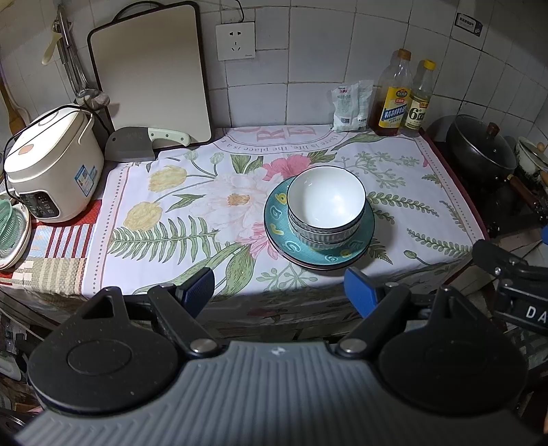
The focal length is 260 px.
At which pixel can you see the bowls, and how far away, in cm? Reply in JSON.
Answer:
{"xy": [325, 206], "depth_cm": 37.6}

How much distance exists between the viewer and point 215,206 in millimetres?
515

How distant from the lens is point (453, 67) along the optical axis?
0.54m

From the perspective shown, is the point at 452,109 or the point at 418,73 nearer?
the point at 418,73

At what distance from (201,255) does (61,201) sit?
14.12 inches

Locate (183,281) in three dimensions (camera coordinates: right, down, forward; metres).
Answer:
(-0.165, 0.121, 0.418)

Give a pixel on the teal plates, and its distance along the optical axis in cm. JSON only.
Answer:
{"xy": [362, 236], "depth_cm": 41.8}

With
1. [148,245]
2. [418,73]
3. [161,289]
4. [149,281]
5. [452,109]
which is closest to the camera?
[161,289]

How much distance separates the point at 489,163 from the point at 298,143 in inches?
20.99

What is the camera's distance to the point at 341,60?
53.8 centimetres

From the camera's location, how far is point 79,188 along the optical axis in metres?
0.46

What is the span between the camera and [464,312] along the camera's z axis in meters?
0.07

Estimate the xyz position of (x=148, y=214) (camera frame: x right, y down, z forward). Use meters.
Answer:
(-0.274, 0.005, 0.499)

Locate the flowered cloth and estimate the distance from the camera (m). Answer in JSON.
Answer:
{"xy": [171, 212], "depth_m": 0.504}

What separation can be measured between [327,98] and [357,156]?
178mm

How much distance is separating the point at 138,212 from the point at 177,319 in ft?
1.66

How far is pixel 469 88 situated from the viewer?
58.7 cm

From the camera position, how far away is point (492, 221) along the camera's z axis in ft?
1.86

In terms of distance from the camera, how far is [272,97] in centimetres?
61.5

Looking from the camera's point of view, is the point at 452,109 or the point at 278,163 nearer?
the point at 278,163
